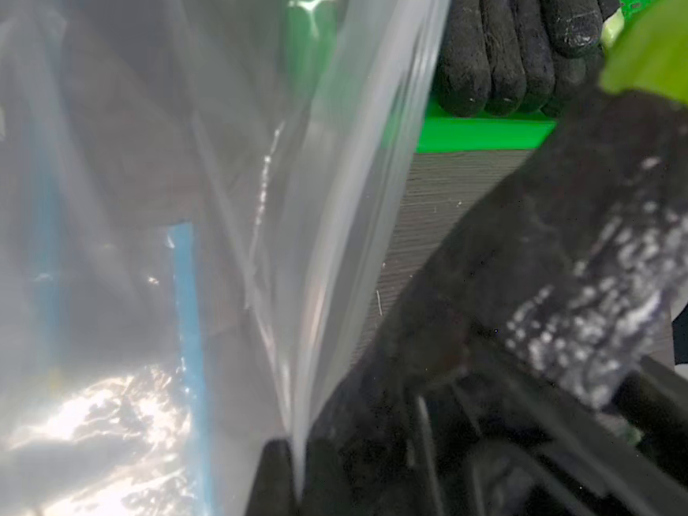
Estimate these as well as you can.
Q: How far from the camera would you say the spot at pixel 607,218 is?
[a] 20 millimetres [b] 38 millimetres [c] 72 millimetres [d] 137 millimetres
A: c
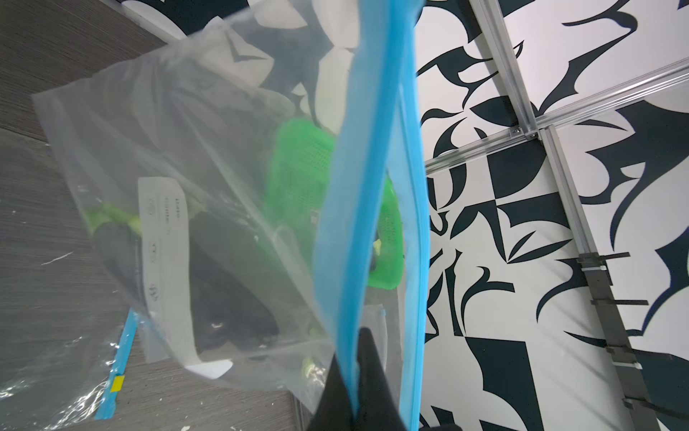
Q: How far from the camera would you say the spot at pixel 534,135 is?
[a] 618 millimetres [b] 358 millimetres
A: a
